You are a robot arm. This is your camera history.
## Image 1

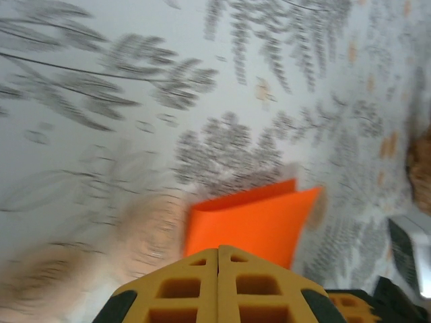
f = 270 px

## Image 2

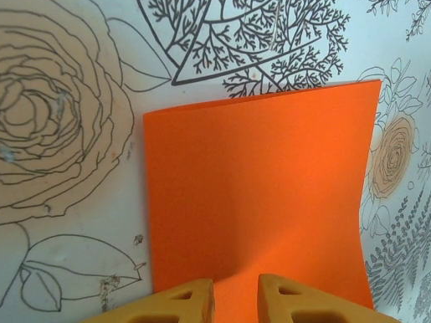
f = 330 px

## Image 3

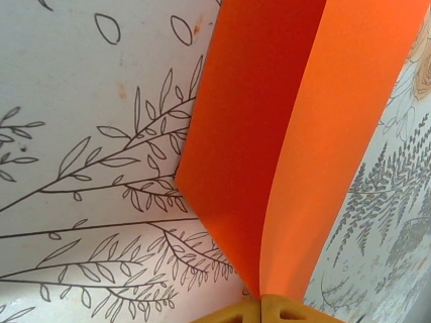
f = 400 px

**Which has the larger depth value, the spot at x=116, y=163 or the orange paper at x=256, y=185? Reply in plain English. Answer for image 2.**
Of the spot at x=116, y=163 and the orange paper at x=256, y=185, the one farther from the camera is the orange paper at x=256, y=185.

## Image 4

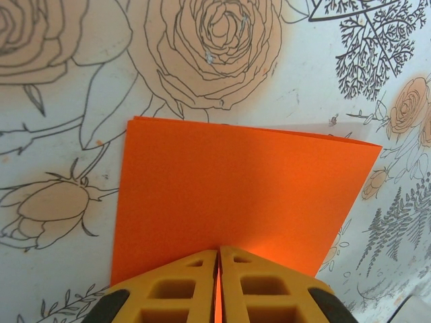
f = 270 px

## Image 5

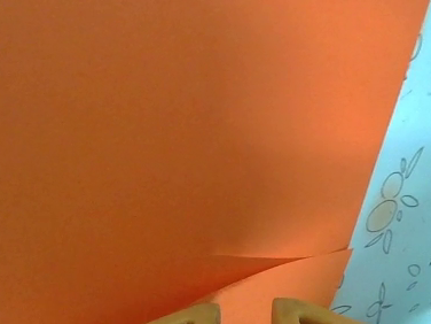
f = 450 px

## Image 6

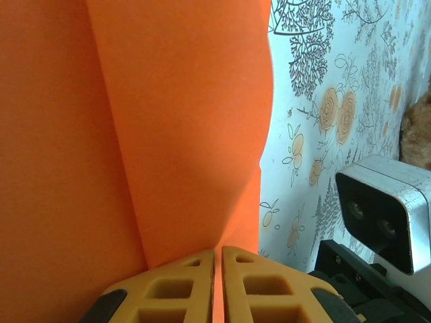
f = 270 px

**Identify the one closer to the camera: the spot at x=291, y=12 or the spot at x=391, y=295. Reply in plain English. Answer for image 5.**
Of the spot at x=291, y=12 and the spot at x=391, y=295, the camera is closer to the spot at x=291, y=12.

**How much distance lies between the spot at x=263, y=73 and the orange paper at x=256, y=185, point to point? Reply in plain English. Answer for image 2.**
The estimated distance from the orange paper at x=256, y=185 to the spot at x=263, y=73 is 3.0 centimeters.

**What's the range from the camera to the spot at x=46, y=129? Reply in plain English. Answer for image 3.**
The camera is separated from the spot at x=46, y=129 by 7.2 centimeters.

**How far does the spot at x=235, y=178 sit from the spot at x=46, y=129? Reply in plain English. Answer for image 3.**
The estimated distance from the spot at x=235, y=178 to the spot at x=46, y=129 is 3.9 centimeters.

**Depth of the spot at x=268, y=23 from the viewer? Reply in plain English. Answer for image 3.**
The range from the camera to the spot at x=268, y=23 is 7.9 centimeters.

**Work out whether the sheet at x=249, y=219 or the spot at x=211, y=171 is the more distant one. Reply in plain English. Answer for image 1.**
Of the sheet at x=249, y=219 and the spot at x=211, y=171, the one with the larger depth is the sheet at x=249, y=219.

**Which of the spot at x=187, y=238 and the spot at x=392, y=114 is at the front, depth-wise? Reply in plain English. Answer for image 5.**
Comparing how far the spot at x=187, y=238 and the spot at x=392, y=114 are from the camera, the nearer is the spot at x=187, y=238.

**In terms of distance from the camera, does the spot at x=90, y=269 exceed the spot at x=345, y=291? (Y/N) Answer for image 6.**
N.

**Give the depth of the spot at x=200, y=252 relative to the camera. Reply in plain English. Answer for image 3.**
The image puts the spot at x=200, y=252 at a depth of 12.1 centimeters.

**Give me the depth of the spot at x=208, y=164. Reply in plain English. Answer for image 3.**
The camera sees the spot at x=208, y=164 at a depth of 9.2 centimeters.

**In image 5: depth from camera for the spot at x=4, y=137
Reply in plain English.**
The depth of the spot at x=4, y=137 is 6.7 centimeters.

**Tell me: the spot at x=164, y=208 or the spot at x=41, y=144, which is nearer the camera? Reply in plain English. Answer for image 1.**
Of the spot at x=41, y=144 and the spot at x=164, y=208, the one nearer the lens is the spot at x=41, y=144.

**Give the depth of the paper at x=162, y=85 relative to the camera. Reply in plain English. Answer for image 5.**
The camera depth at the paper at x=162, y=85 is 7.6 centimeters.

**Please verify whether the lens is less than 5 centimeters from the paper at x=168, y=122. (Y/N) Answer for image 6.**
N.

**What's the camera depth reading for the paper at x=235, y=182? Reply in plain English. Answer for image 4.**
Seen from the camera, the paper at x=235, y=182 lies at a depth of 7.9 centimeters.

